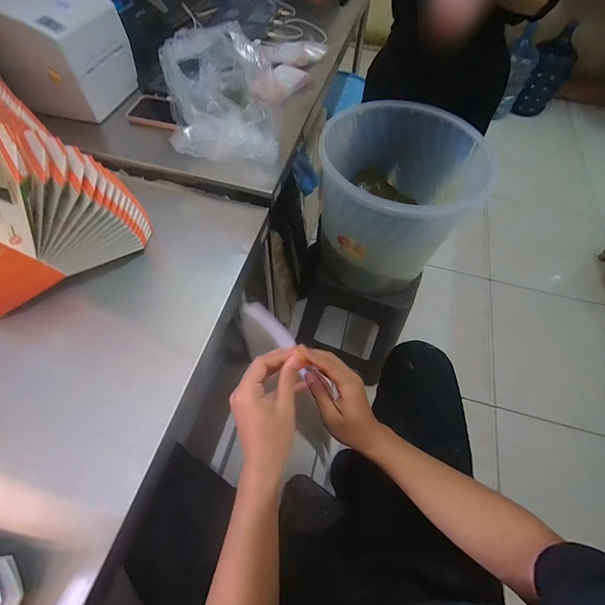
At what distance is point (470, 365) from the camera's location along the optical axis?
1.233 metres

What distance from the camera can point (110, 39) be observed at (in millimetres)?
580

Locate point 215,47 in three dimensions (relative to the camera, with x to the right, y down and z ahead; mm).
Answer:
(-173, -507, 630)

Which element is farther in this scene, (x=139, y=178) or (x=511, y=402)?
(x=511, y=402)

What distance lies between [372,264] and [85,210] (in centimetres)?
58.0

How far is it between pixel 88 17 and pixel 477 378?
1469 millimetres

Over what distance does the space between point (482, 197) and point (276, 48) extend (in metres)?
1.238

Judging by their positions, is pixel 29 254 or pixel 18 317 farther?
pixel 18 317

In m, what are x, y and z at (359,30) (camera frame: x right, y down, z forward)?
(0.268, -1.289, 1.498)

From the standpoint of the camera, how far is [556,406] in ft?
4.217

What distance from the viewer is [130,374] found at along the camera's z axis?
582 mm

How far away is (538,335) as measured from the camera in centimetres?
131.0

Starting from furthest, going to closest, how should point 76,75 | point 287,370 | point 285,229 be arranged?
1. point 285,229
2. point 76,75
3. point 287,370

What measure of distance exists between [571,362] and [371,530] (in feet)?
3.996

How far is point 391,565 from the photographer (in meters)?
0.419

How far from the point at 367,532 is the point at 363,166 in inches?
30.98

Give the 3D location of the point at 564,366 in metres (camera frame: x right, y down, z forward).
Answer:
(1.038, 0.252, 1.255)

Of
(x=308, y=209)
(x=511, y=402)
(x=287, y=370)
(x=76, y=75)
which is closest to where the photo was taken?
(x=287, y=370)

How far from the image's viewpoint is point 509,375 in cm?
140.1

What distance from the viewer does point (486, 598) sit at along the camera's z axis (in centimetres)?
35.3

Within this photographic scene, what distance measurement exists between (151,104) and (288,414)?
795 mm

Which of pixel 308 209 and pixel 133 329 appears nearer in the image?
pixel 133 329

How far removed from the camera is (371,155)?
2.649 feet
